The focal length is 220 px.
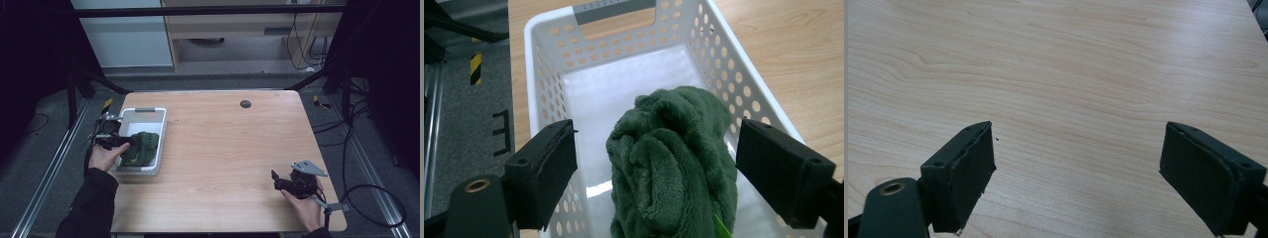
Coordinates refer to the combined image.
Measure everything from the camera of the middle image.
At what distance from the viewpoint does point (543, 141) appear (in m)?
0.08

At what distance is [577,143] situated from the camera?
0.22 meters

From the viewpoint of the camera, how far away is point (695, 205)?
0.11m

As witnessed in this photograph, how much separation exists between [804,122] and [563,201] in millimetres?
244

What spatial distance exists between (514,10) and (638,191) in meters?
0.33

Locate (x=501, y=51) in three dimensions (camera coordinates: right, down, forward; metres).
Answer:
(-0.664, -0.334, 1.062)

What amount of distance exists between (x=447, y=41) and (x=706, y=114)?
1.43 metres

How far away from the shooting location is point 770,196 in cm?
7.8

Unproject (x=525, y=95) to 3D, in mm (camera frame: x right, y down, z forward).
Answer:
(-128, -28, 252)

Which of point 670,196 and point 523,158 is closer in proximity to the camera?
point 523,158

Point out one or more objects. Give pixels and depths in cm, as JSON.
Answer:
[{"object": "white perforated basket", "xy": [741, 74], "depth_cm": 17.3}, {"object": "crumpled dark green fleece cloth", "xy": [672, 164], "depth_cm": 11.7}]

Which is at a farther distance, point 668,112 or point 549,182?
point 668,112

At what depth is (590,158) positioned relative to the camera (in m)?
0.22

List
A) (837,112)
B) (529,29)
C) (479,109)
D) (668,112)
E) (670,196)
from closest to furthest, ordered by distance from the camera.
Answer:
(670,196), (668,112), (529,29), (837,112), (479,109)

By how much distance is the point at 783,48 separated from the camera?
0.858 feet

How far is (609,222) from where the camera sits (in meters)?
0.19

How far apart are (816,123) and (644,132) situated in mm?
195

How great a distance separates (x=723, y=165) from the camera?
0.562ft
